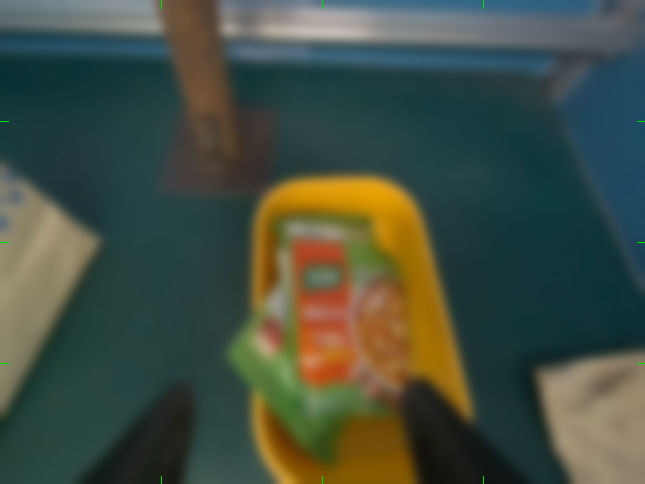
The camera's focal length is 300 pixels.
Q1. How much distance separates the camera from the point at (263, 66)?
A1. Roughly 486 millimetres.

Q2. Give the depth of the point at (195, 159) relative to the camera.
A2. 394 millimetres.

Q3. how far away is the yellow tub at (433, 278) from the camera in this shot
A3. 286 millimetres.

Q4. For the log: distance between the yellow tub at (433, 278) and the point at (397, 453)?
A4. 143 millimetres or so.

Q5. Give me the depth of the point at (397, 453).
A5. Roughly 273 millimetres from the viewpoint.

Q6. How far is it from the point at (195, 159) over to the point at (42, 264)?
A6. The distance is about 206 millimetres.

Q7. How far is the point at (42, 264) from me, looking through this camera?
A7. 257 millimetres from the camera.

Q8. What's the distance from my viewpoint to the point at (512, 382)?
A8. About 322 millimetres.

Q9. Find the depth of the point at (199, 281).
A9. The depth is 328 millimetres.

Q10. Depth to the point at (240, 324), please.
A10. 314 millimetres or so.

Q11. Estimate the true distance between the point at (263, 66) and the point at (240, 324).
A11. I'd say 395 millimetres.

